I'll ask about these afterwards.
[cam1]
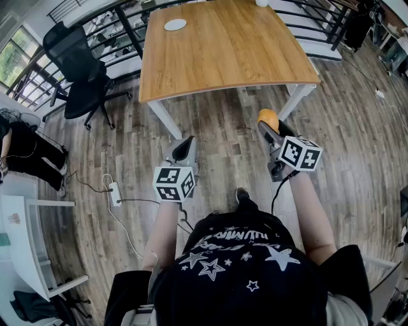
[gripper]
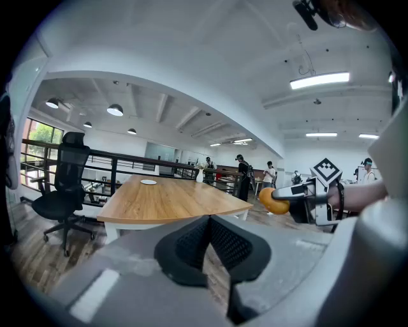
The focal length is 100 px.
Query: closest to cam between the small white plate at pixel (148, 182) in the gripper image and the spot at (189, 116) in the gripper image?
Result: The small white plate at pixel (148, 182) in the gripper image.
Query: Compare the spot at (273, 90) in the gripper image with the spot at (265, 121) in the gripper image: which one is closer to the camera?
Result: The spot at (273, 90) in the gripper image.
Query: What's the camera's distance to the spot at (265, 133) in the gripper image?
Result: 2.98 m.
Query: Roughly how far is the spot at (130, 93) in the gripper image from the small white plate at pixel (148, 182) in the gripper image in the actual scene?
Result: 4.63 m.
